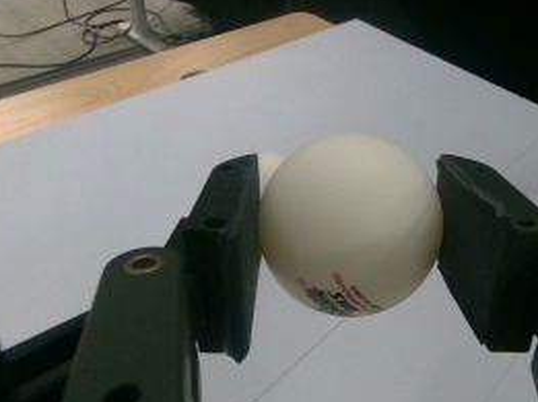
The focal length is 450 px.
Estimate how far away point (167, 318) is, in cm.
6.4
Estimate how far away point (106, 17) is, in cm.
207.4
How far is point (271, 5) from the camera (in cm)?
171.6
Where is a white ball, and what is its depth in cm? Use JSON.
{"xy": [351, 225], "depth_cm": 9.6}
